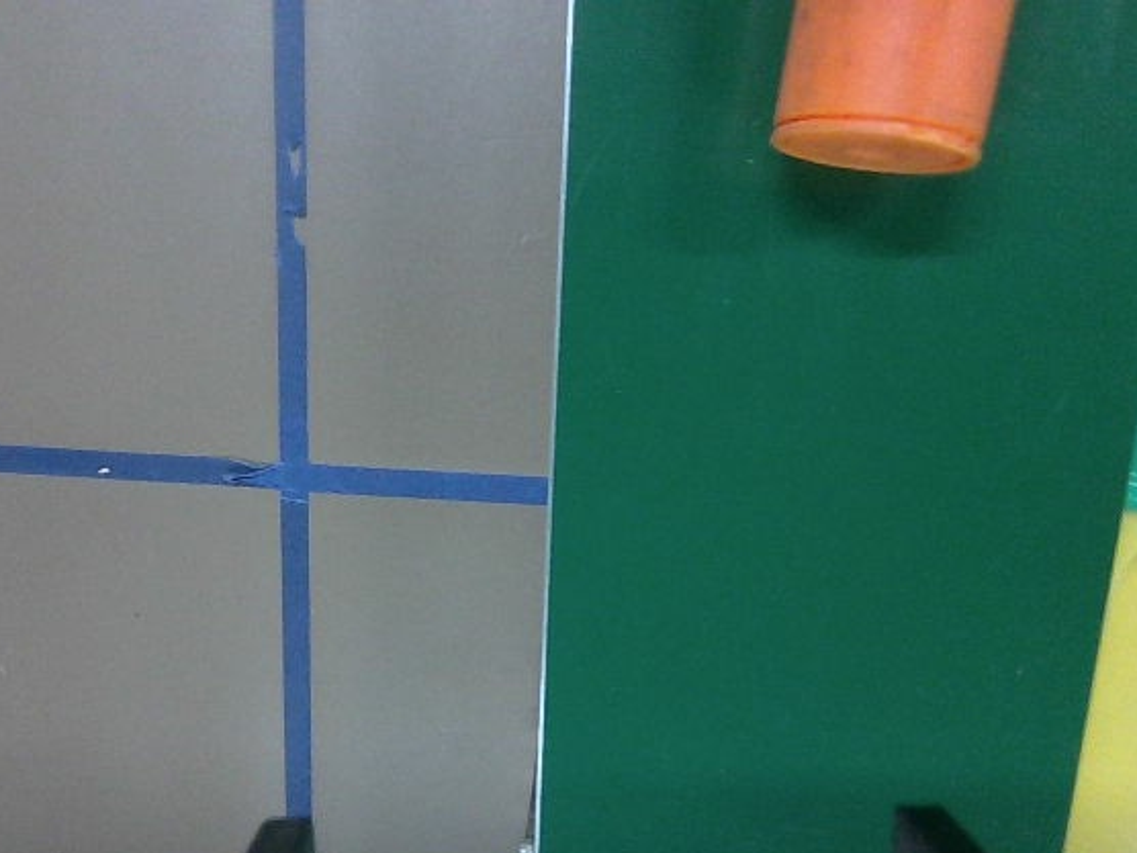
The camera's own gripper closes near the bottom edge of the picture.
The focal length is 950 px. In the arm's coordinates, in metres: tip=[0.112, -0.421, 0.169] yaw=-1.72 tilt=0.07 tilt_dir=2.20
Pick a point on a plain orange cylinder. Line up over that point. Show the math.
Plain orange cylinder: pixel (888, 80)
Going straight down, the gripper lands at: (590, 643)
Error right in the image ≈ 0.062 m
Error up in the image ≈ 0.134 m
Image right, in the arm's axes = (cos(yaw), sin(yaw)) = (cos(-1.72), sin(-1.72)) = (-0.149, -0.989)
Image up, in the arm's axes = (-sin(yaw), cos(yaw)) = (0.989, -0.149)
Move = error right * image right + error up * image up = 0.062 * (-0.149, -0.989) + 0.134 * (0.989, -0.149) = (0.123, -0.081) m
Target = tip + move = (0.112, -0.421) + (0.123, -0.081) = (0.235, -0.502) m
Length of the move = sqrt(0.123^2 + (-0.081)^2) = 0.147 m
Lined up to begin with (within 0.02 m)? 0.147 >= 0.02, so no
